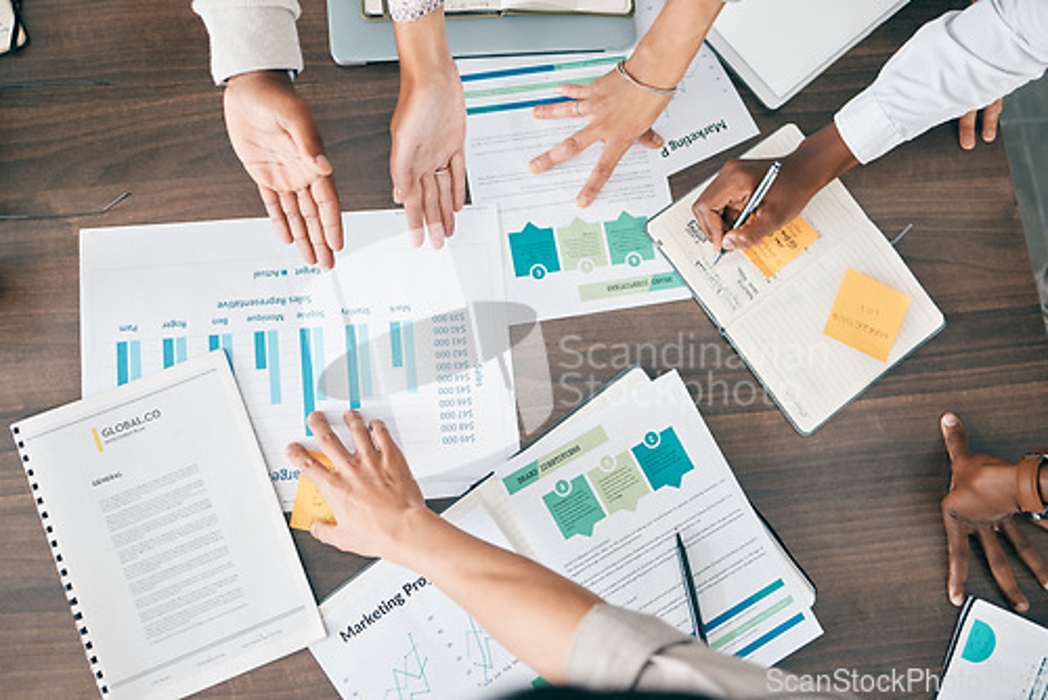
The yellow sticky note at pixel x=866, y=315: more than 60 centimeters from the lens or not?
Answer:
yes
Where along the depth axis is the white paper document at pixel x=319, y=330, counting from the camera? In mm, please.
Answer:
approximately 1019 millimeters
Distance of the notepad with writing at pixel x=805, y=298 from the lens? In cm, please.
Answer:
approximately 104.6 centimeters
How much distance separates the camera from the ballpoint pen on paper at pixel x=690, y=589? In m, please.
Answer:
approximately 0.986 meters
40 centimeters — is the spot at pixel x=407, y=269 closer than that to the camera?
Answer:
no
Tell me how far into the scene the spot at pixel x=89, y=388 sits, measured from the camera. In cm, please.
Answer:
approximately 99.9 centimeters
